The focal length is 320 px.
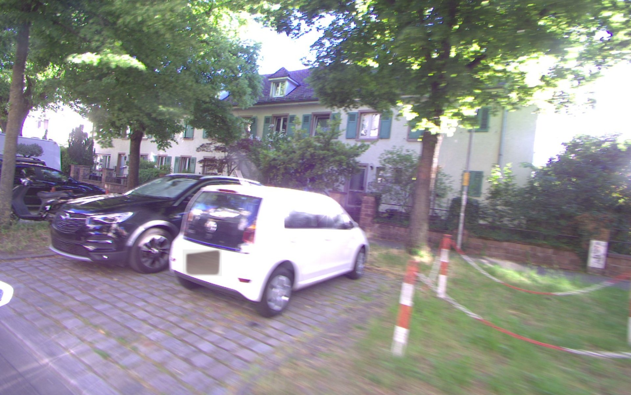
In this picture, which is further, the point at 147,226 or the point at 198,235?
the point at 147,226

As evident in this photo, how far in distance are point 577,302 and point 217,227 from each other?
5.94 m

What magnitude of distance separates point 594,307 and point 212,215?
6076mm

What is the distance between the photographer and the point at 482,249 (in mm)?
10328

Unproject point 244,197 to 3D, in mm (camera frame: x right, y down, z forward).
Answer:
(-856, -102, 3818)

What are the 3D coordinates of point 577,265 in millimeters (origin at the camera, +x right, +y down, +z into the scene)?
(7330, 1604, 9112)

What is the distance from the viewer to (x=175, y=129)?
18.8m

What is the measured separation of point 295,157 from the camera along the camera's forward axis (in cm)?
1274

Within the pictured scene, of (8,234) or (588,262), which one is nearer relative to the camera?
(8,234)

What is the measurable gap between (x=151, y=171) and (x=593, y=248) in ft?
72.5

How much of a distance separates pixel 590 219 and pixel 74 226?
1192 cm

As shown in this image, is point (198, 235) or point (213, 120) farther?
point (213, 120)

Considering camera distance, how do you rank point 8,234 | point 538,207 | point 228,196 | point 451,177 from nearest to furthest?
point 228,196
point 8,234
point 538,207
point 451,177

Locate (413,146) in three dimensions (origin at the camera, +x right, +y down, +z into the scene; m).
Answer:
(4.66, -2.80, 15.69)

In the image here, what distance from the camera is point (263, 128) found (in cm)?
2062

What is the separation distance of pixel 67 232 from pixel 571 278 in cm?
1047

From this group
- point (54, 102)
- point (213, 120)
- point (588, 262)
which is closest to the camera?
point (588, 262)

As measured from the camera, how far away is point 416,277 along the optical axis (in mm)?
6348

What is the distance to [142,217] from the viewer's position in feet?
15.4

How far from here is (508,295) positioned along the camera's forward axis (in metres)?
5.47

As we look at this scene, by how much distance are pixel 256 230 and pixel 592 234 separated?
9.80 metres

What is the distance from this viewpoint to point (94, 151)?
26.9 metres

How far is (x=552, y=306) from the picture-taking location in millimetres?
5001
